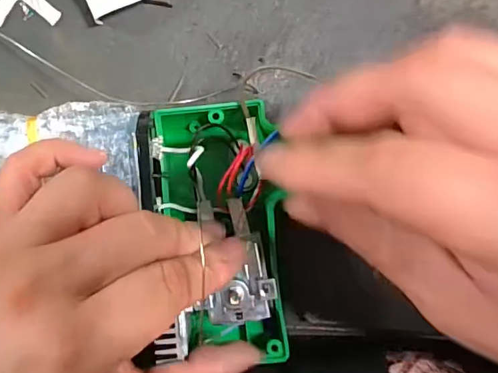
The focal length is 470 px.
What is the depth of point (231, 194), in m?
0.19
